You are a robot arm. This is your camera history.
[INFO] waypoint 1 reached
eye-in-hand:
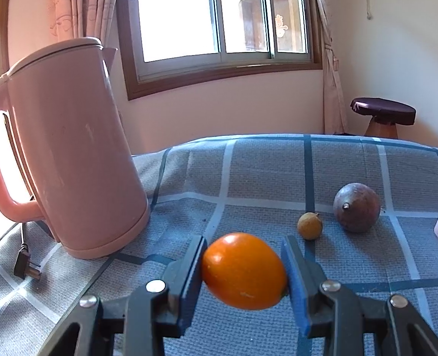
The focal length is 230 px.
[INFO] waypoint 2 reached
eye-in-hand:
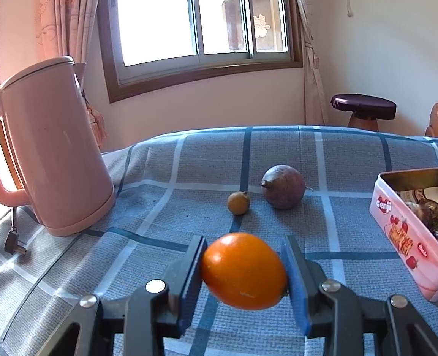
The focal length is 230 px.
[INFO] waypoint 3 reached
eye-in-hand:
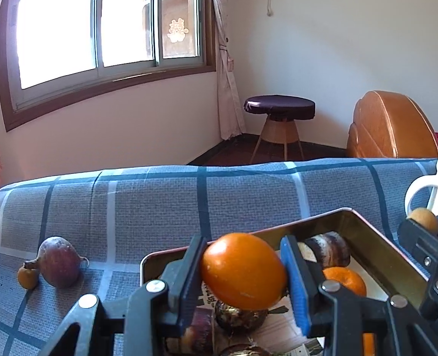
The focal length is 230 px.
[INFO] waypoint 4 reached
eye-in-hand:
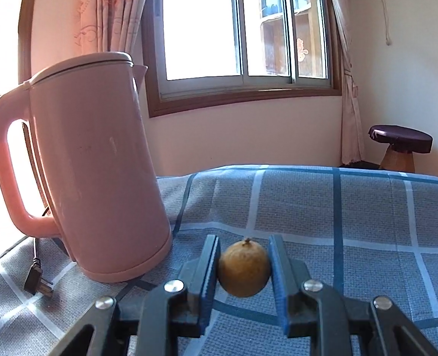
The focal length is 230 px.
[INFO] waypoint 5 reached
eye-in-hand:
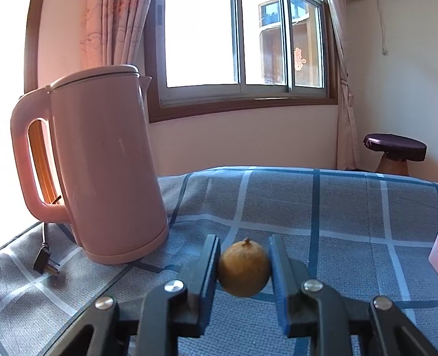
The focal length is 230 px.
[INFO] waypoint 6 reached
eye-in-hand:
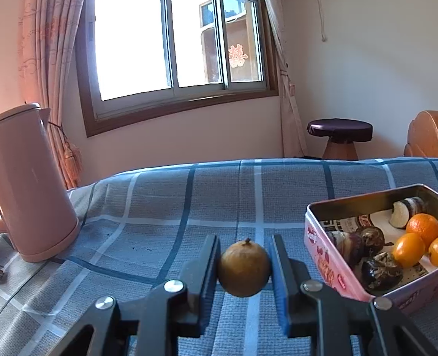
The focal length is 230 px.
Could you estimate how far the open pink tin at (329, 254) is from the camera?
18.1 centimeters

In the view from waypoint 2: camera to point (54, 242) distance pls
25.6 centimeters

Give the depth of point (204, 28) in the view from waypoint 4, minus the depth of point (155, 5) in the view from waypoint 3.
-21.2 centimeters

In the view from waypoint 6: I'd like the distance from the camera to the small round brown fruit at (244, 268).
9.6 centimeters

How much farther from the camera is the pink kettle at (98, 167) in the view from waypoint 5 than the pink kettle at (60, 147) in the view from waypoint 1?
4.6 centimeters

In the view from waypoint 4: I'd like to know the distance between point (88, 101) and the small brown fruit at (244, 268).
18.5 centimeters

